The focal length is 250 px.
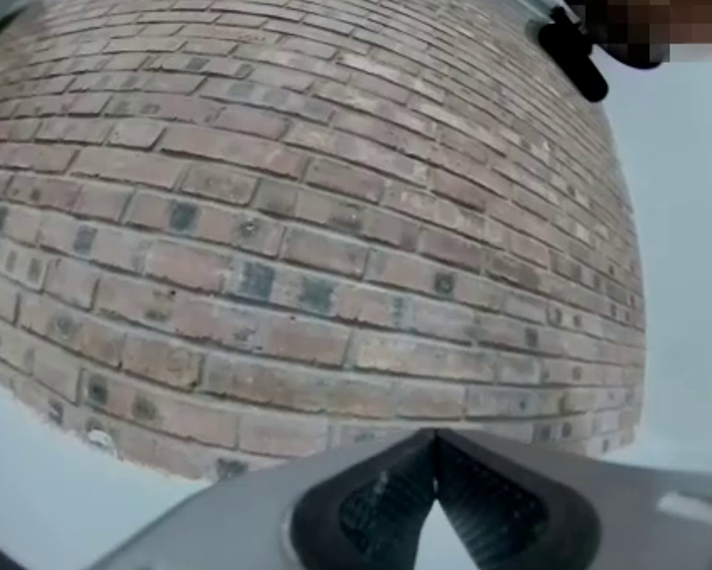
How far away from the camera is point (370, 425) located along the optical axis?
0.299m

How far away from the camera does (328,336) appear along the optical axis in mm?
315

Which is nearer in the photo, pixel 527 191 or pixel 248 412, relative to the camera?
pixel 248 412

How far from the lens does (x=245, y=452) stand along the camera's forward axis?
0.268 meters

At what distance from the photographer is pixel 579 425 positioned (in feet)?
1.147

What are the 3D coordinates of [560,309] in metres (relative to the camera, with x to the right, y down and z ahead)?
(0.401, 0.044, 0.395)

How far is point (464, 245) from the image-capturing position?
1.243 feet

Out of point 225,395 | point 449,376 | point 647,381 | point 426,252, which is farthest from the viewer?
point 647,381

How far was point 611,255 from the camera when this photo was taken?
0.471 meters

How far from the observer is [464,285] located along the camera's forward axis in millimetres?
364

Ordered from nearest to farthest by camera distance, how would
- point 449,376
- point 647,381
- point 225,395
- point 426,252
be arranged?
point 225,395
point 449,376
point 426,252
point 647,381

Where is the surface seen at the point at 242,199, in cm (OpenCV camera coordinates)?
(-15.3, -11.2, 33.1)

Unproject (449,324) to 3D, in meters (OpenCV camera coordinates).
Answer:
(0.134, 0.057, 0.346)

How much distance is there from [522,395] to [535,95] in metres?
0.831

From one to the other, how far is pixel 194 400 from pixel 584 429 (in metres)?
0.698

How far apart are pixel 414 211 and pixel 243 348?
11.73 inches

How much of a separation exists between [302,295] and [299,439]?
17.5cm

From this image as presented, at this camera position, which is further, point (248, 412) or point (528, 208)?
point (528, 208)

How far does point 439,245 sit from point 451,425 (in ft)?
0.894

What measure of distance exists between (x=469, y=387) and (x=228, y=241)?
0.386 meters

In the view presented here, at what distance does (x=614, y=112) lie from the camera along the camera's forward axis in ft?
2.113

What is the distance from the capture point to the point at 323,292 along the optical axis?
0.325 meters

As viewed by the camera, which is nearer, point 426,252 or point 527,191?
point 426,252
